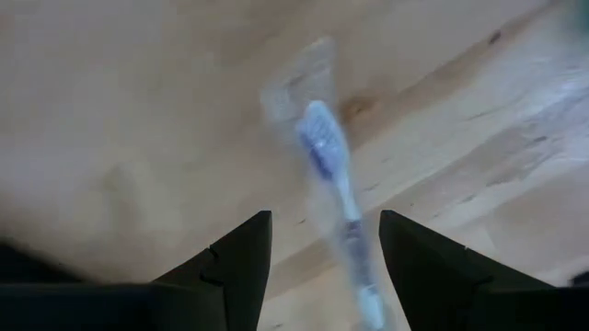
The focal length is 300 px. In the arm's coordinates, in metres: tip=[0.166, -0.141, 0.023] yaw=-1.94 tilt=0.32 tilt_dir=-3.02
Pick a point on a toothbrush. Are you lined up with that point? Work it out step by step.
Toothbrush: at (336, 184)
Where the gripper would land: (309, 170)
Error right in the picture ≈ 0.013 m
Error up in the picture ≈ -0.009 m
Picture right, in the arm's axes = (cos(yaw), sin(yaw)) = (cos(-1.94), sin(-1.94)) = (-0.361, -0.933)
Picture up, in the arm's axes = (-sin(yaw), cos(yaw)) = (0.933, -0.361)
Move = error right × picture right + error up × picture up = 0.013 × (-0.361, -0.933) + (-0.009) × (0.933, -0.361) = (-0.013, -0.009) m
New position = tip + move = (0.166, -0.141) + (-0.013, -0.009) = (0.153, -0.150) m
Distance to move = √((-0.013)² + (-0.009)²) = 0.016 m
Lined up (within 0.02 m)? 0.016 < 0.02, so yes
